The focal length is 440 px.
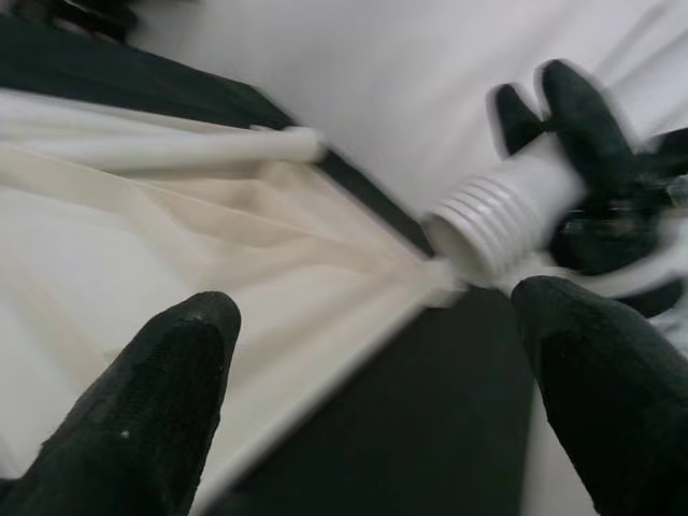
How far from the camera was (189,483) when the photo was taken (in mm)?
72

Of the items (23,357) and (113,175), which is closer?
(23,357)

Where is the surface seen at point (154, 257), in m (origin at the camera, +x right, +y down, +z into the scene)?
(-0.154, -0.002, 0.342)

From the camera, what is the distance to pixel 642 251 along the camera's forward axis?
0.223m

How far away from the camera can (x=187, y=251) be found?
368 mm

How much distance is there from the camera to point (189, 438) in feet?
0.232

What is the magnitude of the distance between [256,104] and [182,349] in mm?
904

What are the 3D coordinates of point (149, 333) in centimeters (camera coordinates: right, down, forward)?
(-3.4, 1.3, 7.5)

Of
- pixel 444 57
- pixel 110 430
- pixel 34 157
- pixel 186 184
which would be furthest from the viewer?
pixel 444 57

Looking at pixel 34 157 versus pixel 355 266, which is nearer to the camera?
pixel 34 157

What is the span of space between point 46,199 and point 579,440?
37.8cm

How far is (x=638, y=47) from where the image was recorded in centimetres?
68.9

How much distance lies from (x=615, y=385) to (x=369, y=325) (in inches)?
14.31

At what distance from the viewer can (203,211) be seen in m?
0.422

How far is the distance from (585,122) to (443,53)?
0.714m

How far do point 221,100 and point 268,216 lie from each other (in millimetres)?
411

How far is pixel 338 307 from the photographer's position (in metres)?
0.425

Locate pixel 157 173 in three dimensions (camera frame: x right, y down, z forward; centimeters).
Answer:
(-18.9, -8.4, 42.6)

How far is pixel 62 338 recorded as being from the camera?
25.1cm

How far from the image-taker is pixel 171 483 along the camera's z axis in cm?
6.4

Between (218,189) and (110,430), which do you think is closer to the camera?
(110,430)

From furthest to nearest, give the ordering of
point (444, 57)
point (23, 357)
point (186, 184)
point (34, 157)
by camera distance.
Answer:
point (444, 57) → point (186, 184) → point (34, 157) → point (23, 357)
